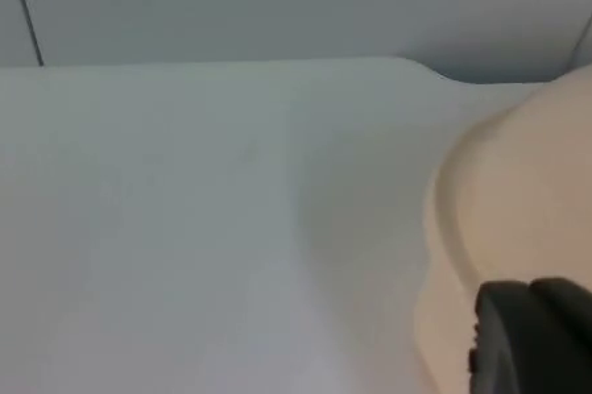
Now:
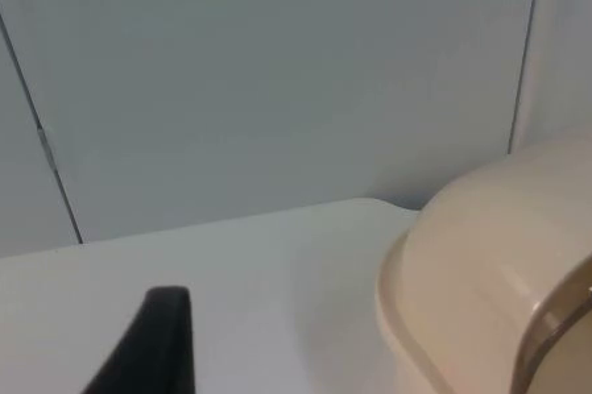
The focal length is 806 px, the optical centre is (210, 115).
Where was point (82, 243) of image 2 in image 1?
[41, 65]
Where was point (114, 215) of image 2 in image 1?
[85, 36]
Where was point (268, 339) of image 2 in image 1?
[260, 216]
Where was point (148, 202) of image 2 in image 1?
[130, 25]
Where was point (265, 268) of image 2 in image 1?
[266, 127]
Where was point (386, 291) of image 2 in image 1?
[444, 200]
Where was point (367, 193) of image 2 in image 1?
[403, 49]
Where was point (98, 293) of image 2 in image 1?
[55, 129]
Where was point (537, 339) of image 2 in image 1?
out of view
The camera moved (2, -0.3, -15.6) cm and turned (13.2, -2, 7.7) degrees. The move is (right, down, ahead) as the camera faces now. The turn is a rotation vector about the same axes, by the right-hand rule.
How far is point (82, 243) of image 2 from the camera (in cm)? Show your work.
Match in image 1: (41, 65)
Lens distortion: small
With the camera's turn undone = (41, 65) rotated by (-13.2, 2, -7.7) degrees = (75, 273)
Shift in y = 273 - 243 = 30 px
Pixels from centre = 273 - 115 = 158 px
Depth = (focal length · move down - pixels from centre · move ahead) / shift = (806 · (-0.3) - 158 · (-15.6)) / 30 = (-241.8 - (-2464.8)) / 30 = 2223 / 30 = 74.1 cm
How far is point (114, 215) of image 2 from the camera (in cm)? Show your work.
Match in image 1: (85, 36)
Lens distortion: small
With the camera's turn undone = (85, 36) rotated by (-13.2, 2, -7.7) degrees = (116, 238)
Shift in y = 238 - 215 = 23 px
Pixels from centre = 238 - 115 = 123 px
Depth = (focal length · move down - pixels from centre · move ahead) / shift = (806 · (-0.3) - 123 · (-15.6)) / 23 = (-241.8 - (-1918.8)) / 23 = 1677 / 23 = 72.9 cm
